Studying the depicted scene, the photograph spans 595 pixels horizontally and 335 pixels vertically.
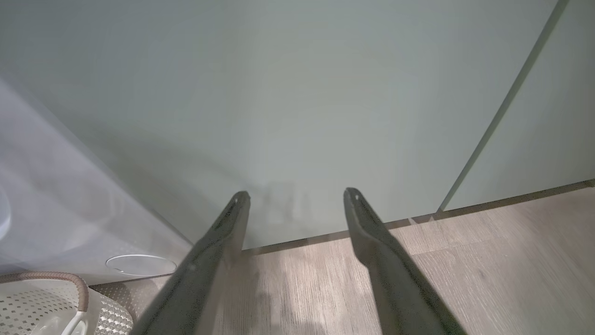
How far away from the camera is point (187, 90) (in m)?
0.169

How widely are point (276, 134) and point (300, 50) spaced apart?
0.257ft

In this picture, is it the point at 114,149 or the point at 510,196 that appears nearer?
the point at 114,149

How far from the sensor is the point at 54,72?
142mm

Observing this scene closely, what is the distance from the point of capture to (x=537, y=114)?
0.252 metres

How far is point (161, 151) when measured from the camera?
207mm

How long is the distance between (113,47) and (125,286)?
0.499 m

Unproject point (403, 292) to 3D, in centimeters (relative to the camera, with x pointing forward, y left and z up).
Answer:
(6.3, -3.0, -3.5)

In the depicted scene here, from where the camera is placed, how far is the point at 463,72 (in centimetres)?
19.9

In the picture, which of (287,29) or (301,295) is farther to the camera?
(301,295)

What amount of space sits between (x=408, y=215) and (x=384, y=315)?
0.382m

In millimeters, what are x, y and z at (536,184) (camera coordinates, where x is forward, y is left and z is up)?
(383, -422, -29)

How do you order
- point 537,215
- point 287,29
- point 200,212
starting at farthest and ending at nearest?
point 537,215 > point 200,212 > point 287,29

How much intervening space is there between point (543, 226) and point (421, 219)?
24.1 centimetres

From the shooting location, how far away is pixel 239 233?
8.6cm

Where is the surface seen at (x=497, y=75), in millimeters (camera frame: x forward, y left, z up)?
(206, -187, 86)

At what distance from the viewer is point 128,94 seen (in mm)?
163

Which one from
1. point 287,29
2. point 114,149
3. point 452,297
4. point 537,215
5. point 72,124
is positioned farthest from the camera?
point 537,215

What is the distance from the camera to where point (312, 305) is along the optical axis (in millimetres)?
405

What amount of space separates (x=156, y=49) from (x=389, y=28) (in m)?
0.159

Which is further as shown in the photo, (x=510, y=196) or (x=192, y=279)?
(x=510, y=196)

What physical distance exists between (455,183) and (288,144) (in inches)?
11.18

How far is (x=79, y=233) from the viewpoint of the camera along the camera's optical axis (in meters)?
0.287
